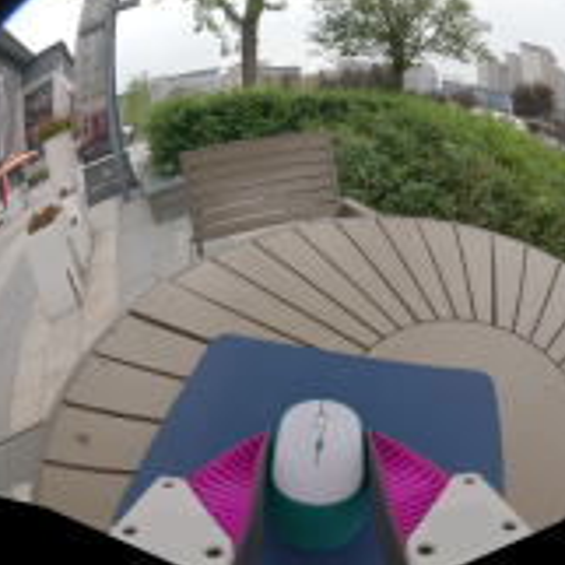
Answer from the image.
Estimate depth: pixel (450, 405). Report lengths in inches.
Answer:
approx. 7.7in
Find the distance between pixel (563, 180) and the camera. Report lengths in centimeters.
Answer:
approx. 113.4cm
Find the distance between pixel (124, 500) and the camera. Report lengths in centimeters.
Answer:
approx. 15.3cm
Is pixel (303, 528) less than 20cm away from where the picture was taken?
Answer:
yep
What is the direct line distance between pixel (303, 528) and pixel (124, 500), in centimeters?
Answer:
approx. 13.7cm
